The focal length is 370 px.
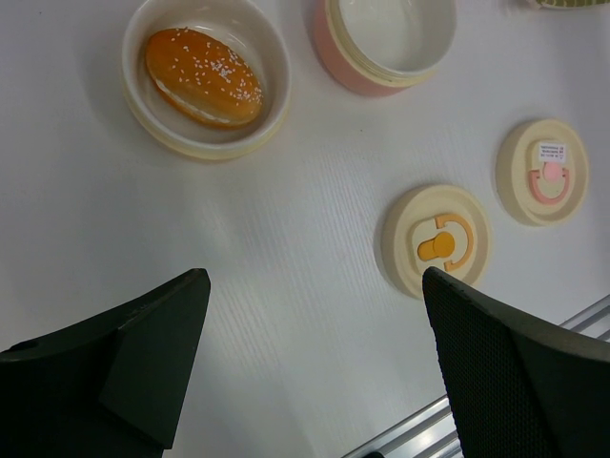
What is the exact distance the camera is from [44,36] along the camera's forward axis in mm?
256

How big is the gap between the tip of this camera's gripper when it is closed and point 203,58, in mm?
168

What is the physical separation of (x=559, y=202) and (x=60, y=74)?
1.576 ft

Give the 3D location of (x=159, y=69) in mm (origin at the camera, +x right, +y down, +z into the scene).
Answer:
(-96, -103, 237)

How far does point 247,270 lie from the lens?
1.014ft

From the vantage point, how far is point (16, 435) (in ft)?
0.20

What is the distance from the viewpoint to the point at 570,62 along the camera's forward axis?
421 mm

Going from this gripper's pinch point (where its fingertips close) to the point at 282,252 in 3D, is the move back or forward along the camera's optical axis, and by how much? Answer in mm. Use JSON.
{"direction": "forward", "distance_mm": 169}

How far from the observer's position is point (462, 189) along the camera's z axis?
360 mm

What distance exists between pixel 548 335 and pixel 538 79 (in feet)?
1.40

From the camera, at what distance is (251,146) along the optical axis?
25.8cm

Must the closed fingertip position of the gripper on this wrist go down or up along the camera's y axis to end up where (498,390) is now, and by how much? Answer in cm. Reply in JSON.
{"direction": "down", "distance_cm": 1.9}

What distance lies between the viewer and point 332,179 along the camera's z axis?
331 millimetres

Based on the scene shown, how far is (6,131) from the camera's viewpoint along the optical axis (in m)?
0.25

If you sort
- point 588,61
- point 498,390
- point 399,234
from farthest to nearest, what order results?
point 588,61
point 399,234
point 498,390

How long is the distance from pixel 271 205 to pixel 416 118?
6.53 inches

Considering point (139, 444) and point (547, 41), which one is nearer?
point (139, 444)

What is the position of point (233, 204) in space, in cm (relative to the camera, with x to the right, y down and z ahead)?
(-6.2, -2.0, 30.3)

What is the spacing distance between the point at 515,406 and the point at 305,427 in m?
0.29

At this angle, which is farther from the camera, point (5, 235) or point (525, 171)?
point (525, 171)

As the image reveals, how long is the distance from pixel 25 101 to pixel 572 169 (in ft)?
1.69

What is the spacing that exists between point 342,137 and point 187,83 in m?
0.14

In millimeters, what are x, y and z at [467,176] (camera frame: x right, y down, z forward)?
(161, -55, 380)

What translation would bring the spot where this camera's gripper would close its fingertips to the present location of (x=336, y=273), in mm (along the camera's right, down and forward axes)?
(23, 20, 187)

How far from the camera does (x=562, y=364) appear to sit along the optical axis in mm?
64

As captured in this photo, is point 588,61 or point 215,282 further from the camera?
point 588,61

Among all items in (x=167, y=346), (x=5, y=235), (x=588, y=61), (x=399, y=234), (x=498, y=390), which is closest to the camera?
(x=498, y=390)
